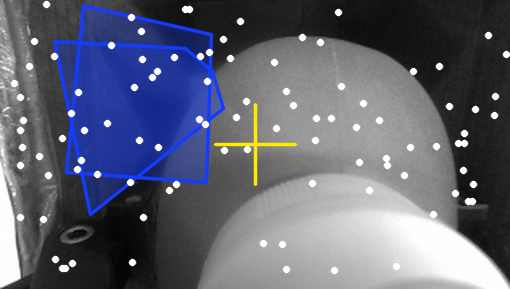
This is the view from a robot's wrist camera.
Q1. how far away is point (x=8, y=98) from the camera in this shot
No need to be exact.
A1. about 74 mm

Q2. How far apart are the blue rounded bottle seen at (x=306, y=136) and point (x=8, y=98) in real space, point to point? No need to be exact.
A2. about 66 mm

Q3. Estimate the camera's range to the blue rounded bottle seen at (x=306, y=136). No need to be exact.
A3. about 76 mm

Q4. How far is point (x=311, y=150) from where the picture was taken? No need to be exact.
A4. about 75 mm

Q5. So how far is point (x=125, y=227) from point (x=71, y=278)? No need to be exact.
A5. about 19 mm

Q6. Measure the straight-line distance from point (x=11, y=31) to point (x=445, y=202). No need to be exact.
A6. about 106 mm

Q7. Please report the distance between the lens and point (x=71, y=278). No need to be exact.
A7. about 67 mm

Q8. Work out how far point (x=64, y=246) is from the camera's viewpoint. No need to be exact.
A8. about 74 mm

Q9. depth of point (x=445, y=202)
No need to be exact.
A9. about 87 mm

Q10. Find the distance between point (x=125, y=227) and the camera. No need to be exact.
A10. about 84 mm

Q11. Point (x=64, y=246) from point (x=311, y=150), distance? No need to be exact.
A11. about 58 mm

